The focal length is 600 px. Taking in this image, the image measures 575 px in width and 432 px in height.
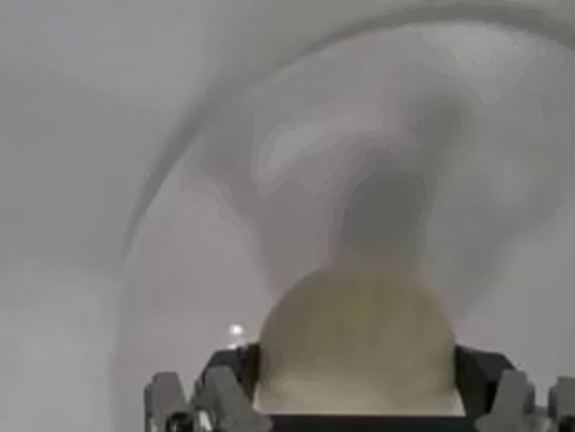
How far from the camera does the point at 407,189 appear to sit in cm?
28.8

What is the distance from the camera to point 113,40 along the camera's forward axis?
289 millimetres

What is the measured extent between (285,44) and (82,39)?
3.79 inches

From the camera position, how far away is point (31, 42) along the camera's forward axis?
288mm

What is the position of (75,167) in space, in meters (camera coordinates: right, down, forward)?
(-0.100, -0.023, 0.290)

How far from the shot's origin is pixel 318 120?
28.0cm

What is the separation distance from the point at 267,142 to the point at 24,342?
0.494 ft

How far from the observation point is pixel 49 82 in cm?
28.9

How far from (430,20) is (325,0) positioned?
5.3 cm

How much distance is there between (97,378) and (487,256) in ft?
0.66

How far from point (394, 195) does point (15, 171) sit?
0.18 meters

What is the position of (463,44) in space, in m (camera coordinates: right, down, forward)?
(0.085, -0.082, 0.279)

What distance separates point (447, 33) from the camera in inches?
10.96

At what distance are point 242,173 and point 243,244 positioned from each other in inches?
1.33

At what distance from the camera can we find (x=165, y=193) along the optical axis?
27.6cm

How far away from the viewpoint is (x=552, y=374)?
296 mm

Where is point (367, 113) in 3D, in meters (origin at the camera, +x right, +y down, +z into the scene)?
(0.039, -0.049, 0.282)

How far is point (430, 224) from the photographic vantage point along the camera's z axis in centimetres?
29.0
